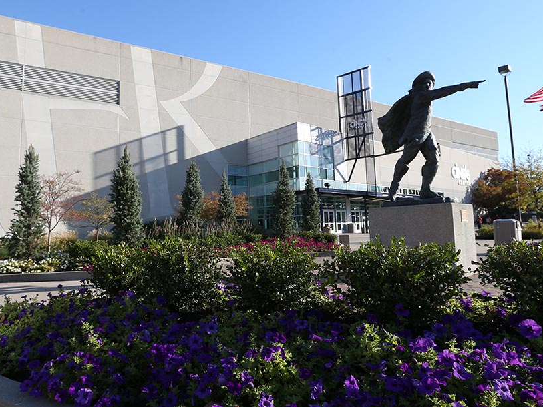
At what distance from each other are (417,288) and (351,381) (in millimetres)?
1276

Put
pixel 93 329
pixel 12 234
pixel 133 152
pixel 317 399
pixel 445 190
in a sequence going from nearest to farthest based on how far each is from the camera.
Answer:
pixel 317 399 → pixel 93 329 → pixel 12 234 → pixel 133 152 → pixel 445 190

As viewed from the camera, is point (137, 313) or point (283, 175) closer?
point (137, 313)

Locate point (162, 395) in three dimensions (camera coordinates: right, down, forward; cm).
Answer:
(-63, 112, 229)

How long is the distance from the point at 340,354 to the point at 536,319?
1697 mm

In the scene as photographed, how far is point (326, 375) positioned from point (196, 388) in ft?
2.60

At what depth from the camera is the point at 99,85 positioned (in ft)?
92.7

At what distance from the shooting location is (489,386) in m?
2.13

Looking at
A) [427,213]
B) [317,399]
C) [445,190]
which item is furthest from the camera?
[445,190]

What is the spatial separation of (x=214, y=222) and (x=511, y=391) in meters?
19.8

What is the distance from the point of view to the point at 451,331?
2.97m

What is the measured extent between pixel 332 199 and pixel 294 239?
33868mm

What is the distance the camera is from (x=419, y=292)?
3262 mm

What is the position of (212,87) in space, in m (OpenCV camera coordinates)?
(-5.06, -9.84, 33.66)

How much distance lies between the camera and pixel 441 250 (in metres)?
3.34

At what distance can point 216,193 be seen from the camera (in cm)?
3059

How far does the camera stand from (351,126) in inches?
1436

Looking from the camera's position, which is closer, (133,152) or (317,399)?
(317,399)

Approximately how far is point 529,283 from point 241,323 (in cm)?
227

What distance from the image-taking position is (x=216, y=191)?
32.8 m

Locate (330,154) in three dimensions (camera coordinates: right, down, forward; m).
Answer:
(5.18, -4.35, 36.23)

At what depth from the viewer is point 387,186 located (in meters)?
42.0

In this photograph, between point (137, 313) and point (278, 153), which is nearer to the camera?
point (137, 313)
